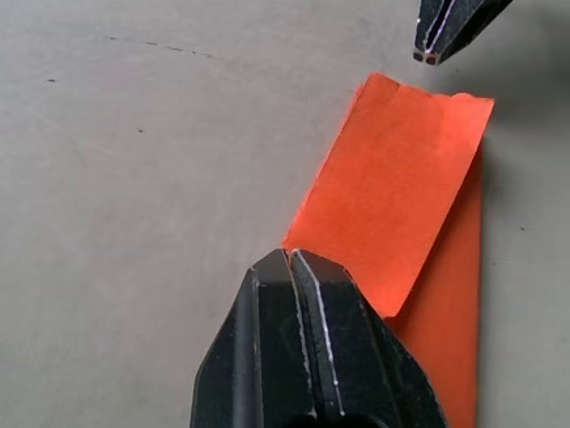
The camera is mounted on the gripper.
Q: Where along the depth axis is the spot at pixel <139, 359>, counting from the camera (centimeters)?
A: About 8.6 centimeters from the camera.
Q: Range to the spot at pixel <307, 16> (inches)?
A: 6.5 inches, roughly.
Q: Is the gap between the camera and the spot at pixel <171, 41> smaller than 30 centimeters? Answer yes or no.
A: Yes.
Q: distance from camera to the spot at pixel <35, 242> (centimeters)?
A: It's about 9.5 centimeters away.
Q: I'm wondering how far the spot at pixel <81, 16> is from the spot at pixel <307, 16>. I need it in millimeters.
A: I'd say 68 millimeters.
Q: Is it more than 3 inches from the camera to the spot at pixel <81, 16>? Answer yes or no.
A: Yes.
